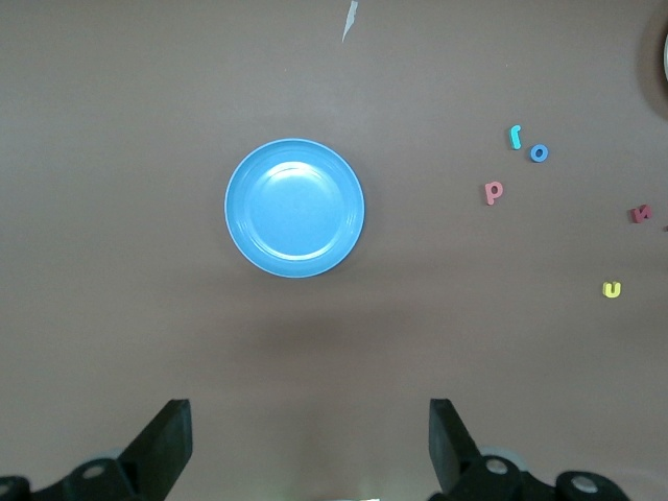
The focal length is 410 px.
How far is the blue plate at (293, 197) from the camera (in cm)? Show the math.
Actual size ≈ 19.8 cm
Opposite edges: (224, 208), (363, 208)
Size in the image = 363 - 224 = 139 px
Distance from the camera = focal length × actual size / size in the image = 410 × 19.8 / 139 = 58.4 cm
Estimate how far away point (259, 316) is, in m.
0.63
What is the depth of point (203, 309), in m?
0.62
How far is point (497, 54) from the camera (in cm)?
56.3
